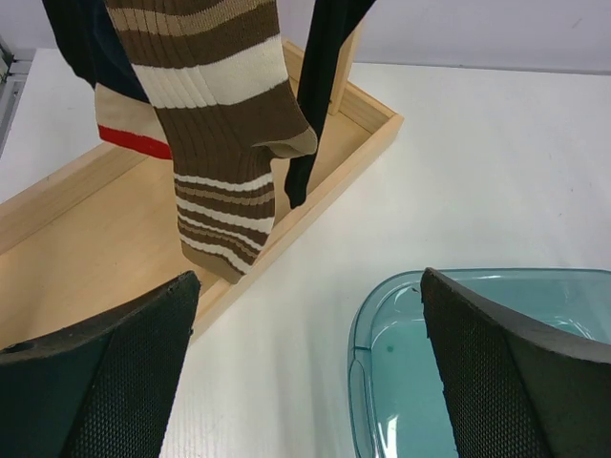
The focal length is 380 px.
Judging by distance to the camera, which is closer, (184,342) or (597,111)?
(184,342)

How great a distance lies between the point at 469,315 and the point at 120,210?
1.460 ft

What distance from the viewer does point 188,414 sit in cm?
36.3

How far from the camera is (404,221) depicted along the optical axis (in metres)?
0.511

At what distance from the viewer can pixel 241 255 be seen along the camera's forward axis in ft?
1.064

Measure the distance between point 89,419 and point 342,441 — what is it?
1.152 feet

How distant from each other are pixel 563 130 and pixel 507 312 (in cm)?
71.1

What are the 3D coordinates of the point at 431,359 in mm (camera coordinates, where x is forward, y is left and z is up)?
(424, -137, -147)

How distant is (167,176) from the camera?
482 mm

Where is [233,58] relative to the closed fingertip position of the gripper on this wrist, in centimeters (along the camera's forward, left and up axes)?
(1.2, 3.2, 9.3)

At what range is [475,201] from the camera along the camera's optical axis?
1.794ft

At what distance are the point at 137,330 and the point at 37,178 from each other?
0.476 m

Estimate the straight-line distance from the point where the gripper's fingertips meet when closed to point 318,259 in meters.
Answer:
0.317

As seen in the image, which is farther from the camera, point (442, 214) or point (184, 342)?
point (442, 214)

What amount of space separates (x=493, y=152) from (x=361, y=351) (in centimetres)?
43.4

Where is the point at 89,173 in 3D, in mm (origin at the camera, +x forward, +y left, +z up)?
(431, 258, 67)

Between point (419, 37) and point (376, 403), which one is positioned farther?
point (419, 37)

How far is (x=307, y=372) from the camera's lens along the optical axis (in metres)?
0.399

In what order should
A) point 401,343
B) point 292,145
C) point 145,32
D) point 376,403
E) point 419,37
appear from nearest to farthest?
point 145,32 → point 292,145 → point 376,403 → point 401,343 → point 419,37

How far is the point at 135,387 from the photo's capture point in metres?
0.095

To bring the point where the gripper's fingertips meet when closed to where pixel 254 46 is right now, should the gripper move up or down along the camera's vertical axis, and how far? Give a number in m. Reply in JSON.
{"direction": "up", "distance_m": 0.098}

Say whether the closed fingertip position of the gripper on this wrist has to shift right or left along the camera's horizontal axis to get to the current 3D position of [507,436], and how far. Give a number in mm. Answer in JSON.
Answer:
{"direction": "right", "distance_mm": 46}

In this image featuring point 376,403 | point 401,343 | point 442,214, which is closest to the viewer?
point 376,403

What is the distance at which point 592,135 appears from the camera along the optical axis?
0.661m

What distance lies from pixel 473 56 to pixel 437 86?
0.126 meters

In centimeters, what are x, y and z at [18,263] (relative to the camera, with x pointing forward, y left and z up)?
(40.2, 31.8, -3.6)

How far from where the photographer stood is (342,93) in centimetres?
55.0
